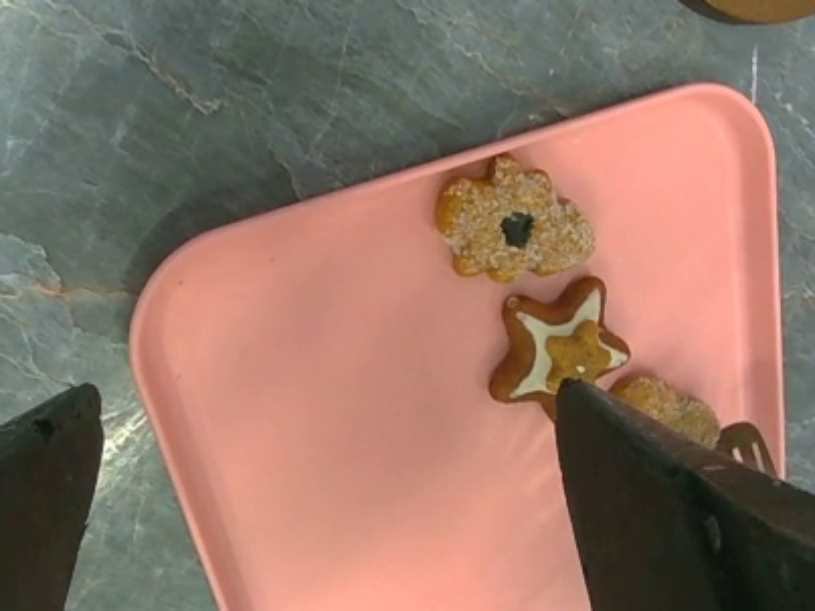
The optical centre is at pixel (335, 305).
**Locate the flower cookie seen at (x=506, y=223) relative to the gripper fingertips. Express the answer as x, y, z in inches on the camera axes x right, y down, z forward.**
(2.1, -1.8, 3.7)

